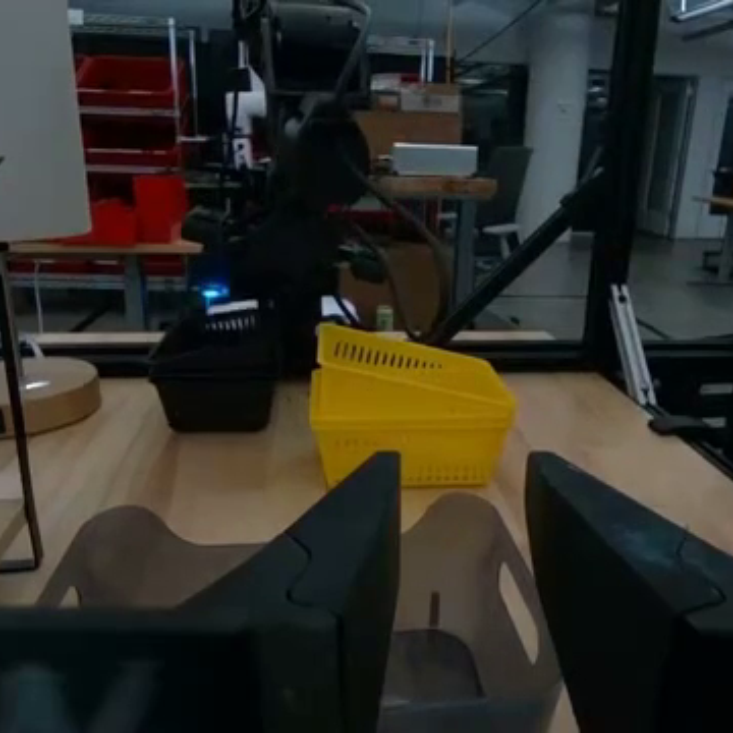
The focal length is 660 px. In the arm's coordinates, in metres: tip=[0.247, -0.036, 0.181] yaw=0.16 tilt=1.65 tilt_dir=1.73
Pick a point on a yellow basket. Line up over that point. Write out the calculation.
Yellow basket: at (416, 400)
Where the gripper would land: below the image
Offset right in the image ~ -0.004 m
Offset up in the image ~ 0.374 m
Image right, in the arm's axes = (cos(yaw), sin(yaw)) = (cos(0.16), sin(0.16)) = (0.987, 0.159)
Image up, in the arm's axes = (-sin(yaw), cos(yaw)) = (-0.159, 0.987)
Move = offset right * image right + offset up * image up = -0.004 * (0.987, 0.159) + 0.374 * (-0.159, 0.987) = (-0.063, 0.369) m
Goal = tip + move = (0.247, -0.036) + (-0.063, 0.369) = (0.184, 0.333) m
Length of the move = sqrt((-0.063)**2 + 0.369**2) = 0.374 m
Lined up before moving (within 0.02 m)? 0.374 >= 0.02, so no
